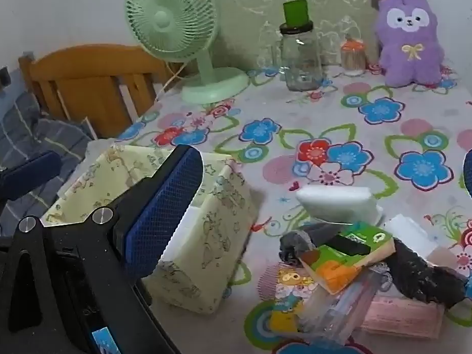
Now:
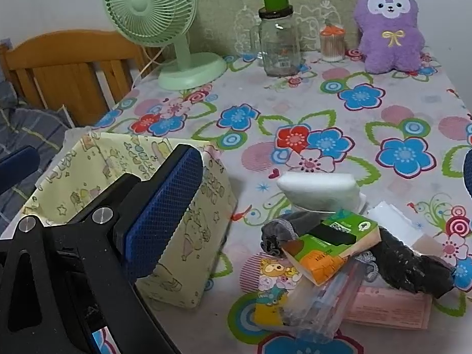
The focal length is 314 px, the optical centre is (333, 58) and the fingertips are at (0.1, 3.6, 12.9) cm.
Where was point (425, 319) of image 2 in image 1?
[436, 328]
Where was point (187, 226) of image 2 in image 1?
[208, 236]
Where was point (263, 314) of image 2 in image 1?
[279, 320]
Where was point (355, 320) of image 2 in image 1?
[368, 328]
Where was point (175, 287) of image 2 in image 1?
[194, 293]
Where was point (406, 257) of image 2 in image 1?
[419, 268]
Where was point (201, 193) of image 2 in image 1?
[222, 204]
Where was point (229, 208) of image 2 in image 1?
[250, 219]
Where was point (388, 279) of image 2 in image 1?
[402, 289]
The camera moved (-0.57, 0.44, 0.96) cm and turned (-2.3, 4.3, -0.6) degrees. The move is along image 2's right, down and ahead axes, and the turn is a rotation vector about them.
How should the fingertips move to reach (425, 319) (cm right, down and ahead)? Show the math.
Match in image 1: (436, 328)
Lens distortion: too large to triangulate
Depth ≈ 18.7 cm
Right of the camera ≈ 7.7 cm
Down from the camera ≈ 21.9 cm
From the fingertips = (right, down, depth) − fingertips = (7.7, 21.9, 18.7) − (0.1, 3.6, 12.9) = (7.6, 18.3, 5.8) cm
Is that point where the fingertips would close? no
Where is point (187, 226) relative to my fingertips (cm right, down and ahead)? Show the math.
Match in image 1: (208, 236)
Lens distortion: too large to triangulate
Depth ≈ 21.8 cm
Right of the camera ≈ -12.4 cm
Down from the camera ≈ 14.3 cm
From the fingertips = (right, down, depth) − fingertips = (-12.4, 14.3, 21.8) − (0.1, 3.6, 12.9) = (-12.5, 10.7, 8.9) cm
Is that point where the fingertips would close? no
